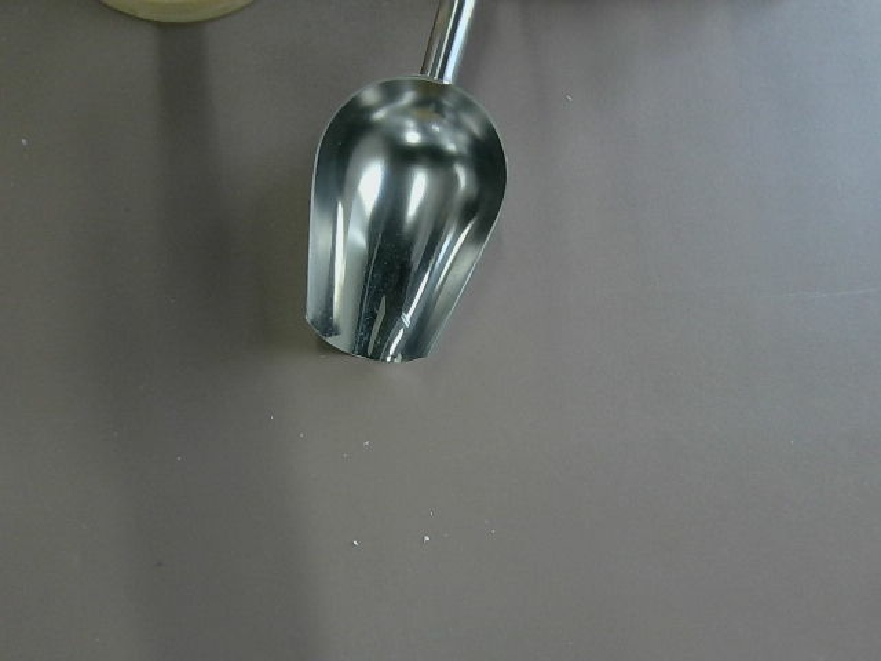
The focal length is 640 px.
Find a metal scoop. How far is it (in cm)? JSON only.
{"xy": [408, 185], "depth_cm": 32.9}
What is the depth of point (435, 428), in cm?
35.6
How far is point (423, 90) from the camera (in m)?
0.31
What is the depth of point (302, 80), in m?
0.35
